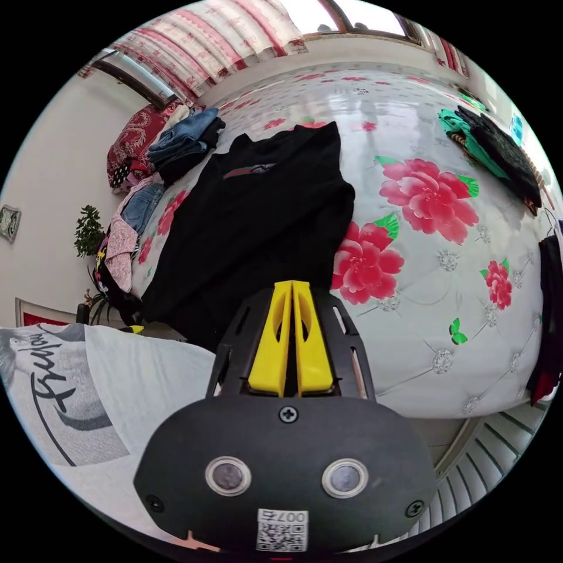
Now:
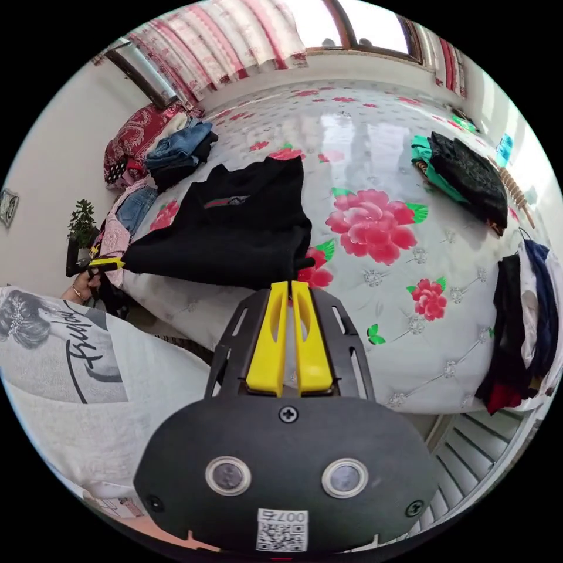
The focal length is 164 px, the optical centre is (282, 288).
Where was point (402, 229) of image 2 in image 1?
[462, 203]
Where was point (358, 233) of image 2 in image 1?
[421, 206]
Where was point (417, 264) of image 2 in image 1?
[484, 243]
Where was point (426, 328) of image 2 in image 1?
[499, 318]
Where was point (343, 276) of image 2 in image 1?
[415, 259]
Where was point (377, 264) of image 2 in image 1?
[449, 244]
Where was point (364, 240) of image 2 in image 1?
[429, 214]
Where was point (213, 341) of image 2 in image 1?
hidden
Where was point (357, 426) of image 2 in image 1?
on the gripper
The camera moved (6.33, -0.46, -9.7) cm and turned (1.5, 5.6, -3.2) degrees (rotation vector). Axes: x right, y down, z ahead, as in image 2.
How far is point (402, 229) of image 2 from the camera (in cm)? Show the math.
Same point in image 1: (462, 203)
Lens distortion: too large to triangulate
Estimated depth ≈ 30.5 cm
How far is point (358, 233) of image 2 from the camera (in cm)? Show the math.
Same point in image 1: (421, 206)
Lens distortion: too large to triangulate
Estimated depth ≈ 33.3 cm
